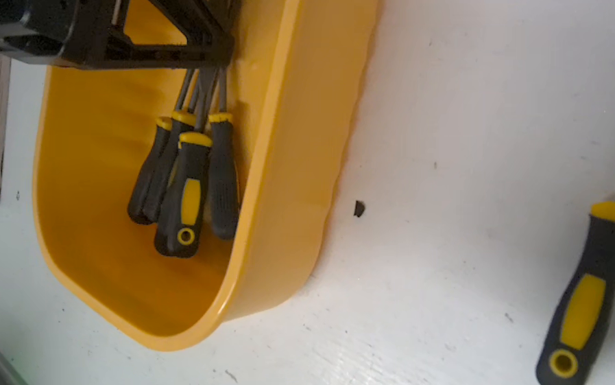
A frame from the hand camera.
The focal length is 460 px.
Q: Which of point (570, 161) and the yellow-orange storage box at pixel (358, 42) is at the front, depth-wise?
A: point (570, 161)
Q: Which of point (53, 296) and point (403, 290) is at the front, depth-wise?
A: point (403, 290)
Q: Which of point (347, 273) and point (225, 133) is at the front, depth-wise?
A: point (347, 273)
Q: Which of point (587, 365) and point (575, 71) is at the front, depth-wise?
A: point (587, 365)
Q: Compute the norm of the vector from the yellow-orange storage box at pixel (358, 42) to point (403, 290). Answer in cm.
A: roughly 10 centimeters
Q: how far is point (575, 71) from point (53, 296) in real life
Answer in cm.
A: roughly 37 centimeters
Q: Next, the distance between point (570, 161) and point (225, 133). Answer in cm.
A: roughly 16 centimeters
